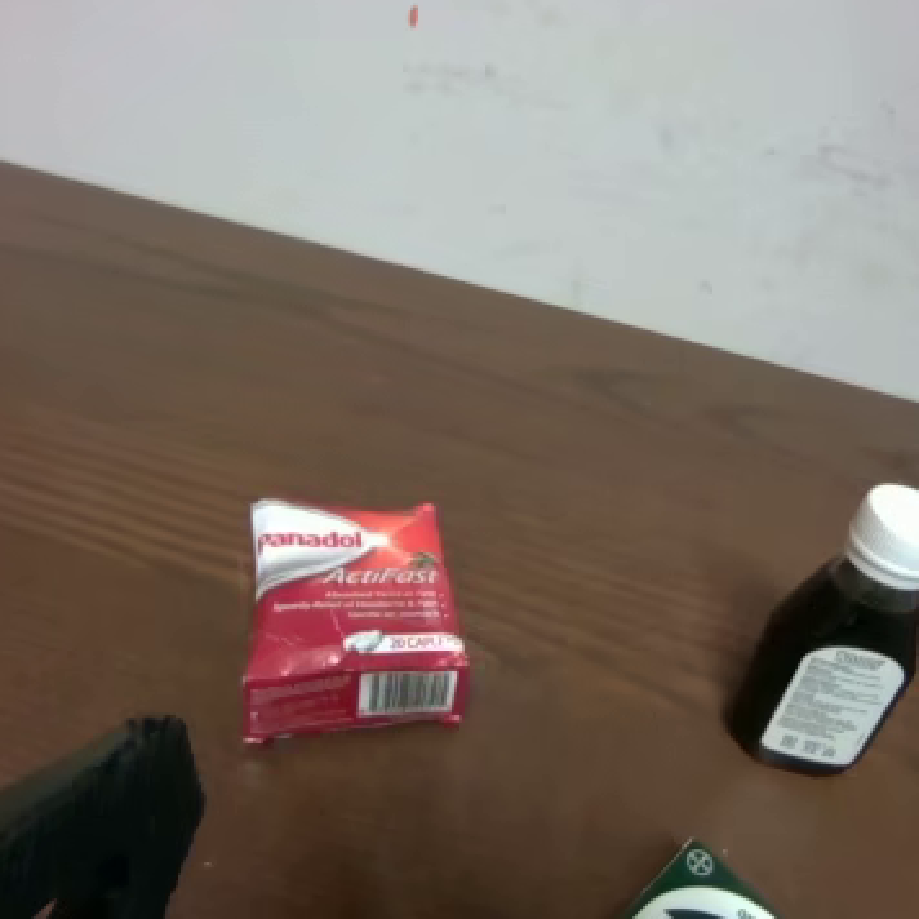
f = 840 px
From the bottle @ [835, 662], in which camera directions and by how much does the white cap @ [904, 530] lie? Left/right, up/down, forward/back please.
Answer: right 1.5 cm, up 4.5 cm, back 2.2 cm
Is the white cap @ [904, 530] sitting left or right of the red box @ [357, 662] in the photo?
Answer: right
